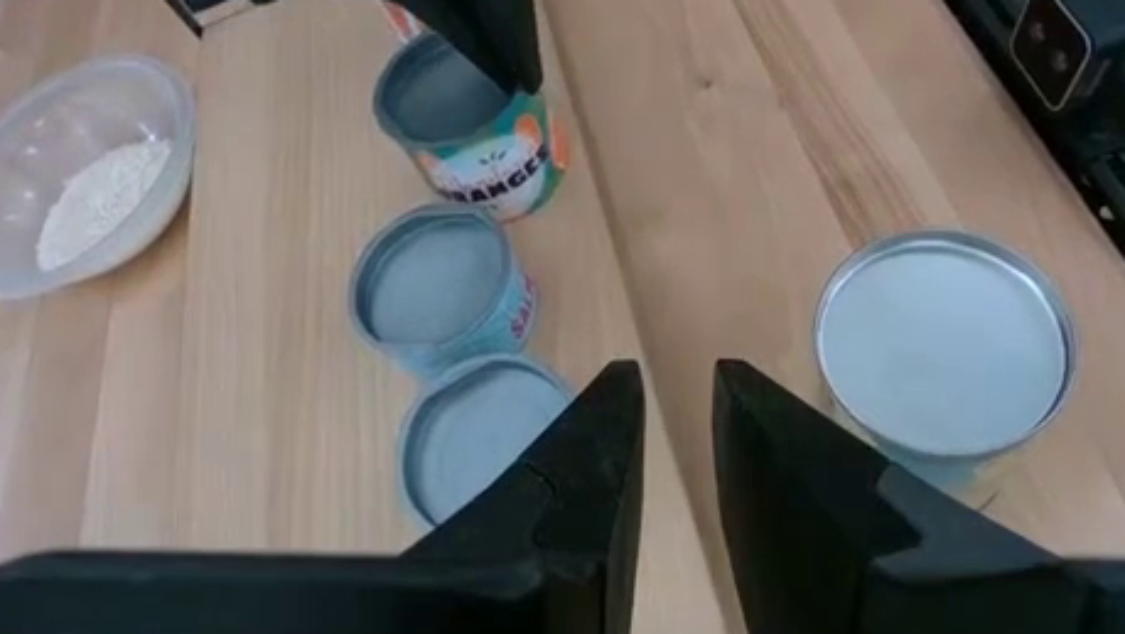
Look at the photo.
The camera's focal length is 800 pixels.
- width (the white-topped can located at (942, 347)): 67 millimetres
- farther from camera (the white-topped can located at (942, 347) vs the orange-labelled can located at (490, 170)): The orange-labelled can
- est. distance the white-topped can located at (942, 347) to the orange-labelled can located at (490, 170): 175 millimetres
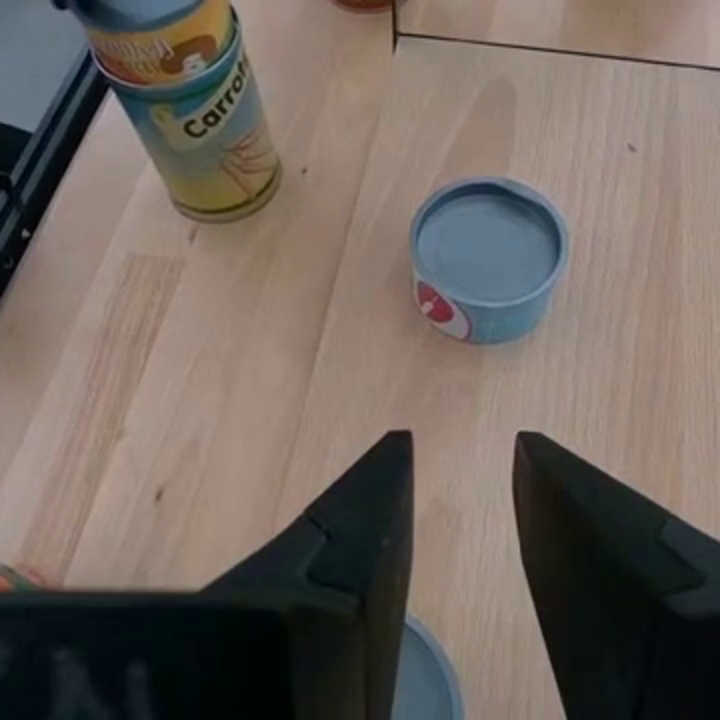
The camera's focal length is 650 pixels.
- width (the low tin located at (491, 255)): 62 millimetres
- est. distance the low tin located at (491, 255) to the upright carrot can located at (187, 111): 156 millimetres
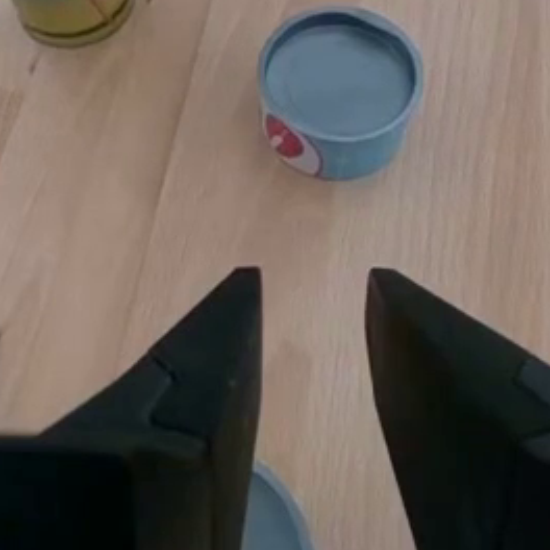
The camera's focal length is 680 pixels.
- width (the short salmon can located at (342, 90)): 62 millimetres
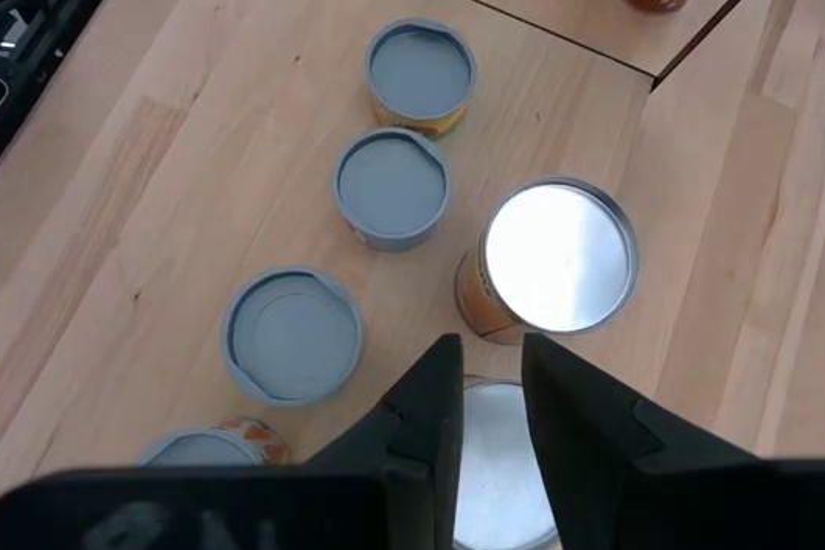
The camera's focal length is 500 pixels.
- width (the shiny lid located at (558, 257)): 68 millimetres
